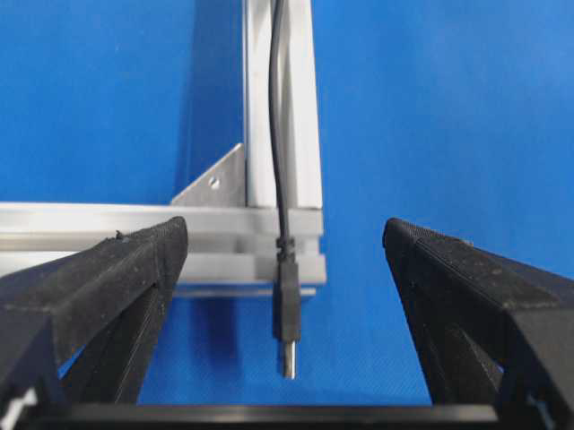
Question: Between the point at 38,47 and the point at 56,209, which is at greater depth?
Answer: point at 38,47

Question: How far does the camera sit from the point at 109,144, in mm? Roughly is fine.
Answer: 252

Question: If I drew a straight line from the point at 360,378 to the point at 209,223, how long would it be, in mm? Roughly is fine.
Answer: 88

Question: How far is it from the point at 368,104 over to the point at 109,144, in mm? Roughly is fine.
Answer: 125

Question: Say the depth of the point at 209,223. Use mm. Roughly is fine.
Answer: 216

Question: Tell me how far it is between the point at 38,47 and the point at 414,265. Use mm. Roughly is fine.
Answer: 215

